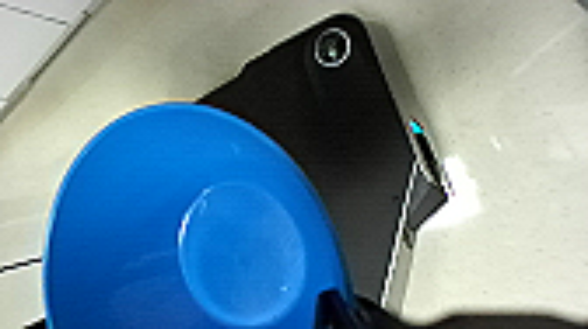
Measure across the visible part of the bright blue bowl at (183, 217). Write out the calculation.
Physical span ≈ 14.2 cm
Edges: (54, 217), (327, 217)
Span in the image = 327 − 54 = 273 px
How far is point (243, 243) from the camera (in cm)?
18.7
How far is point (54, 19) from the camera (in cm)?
94.8
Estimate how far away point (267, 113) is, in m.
0.513
